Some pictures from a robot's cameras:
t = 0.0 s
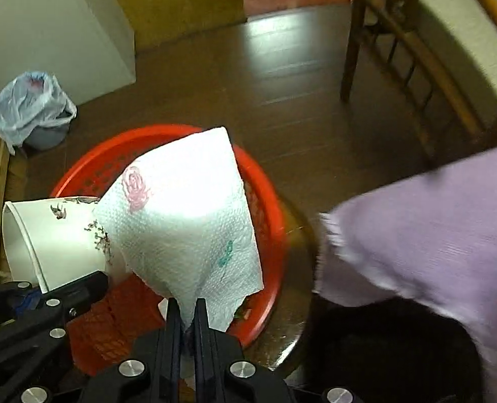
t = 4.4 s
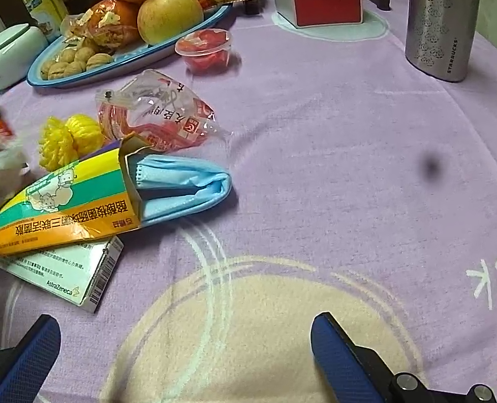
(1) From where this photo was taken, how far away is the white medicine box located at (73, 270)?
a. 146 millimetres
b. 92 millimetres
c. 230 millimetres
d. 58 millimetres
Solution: a.
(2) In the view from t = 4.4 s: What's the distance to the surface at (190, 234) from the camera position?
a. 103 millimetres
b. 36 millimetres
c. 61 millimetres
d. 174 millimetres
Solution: d.
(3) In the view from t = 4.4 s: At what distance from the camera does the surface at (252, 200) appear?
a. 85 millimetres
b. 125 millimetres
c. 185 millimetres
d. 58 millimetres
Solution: c.
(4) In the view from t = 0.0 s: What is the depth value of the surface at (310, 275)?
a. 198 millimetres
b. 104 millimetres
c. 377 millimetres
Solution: c.
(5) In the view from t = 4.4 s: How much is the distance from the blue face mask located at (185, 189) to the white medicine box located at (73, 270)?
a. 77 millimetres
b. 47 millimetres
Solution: a.
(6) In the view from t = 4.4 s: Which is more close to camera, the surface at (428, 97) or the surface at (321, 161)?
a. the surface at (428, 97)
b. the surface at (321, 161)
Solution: b.
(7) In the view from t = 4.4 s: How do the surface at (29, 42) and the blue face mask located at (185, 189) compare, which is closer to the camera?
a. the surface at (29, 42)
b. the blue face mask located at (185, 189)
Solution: b.
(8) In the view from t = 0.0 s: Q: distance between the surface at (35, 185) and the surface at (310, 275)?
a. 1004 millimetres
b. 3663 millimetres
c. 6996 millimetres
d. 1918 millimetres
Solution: a.
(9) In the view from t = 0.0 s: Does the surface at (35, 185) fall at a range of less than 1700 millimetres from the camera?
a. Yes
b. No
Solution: a.
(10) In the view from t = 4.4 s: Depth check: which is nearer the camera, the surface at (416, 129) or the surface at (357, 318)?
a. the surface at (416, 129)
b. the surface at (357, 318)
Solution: b.
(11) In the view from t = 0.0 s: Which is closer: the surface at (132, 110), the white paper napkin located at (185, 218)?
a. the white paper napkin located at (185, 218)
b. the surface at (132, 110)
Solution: a.
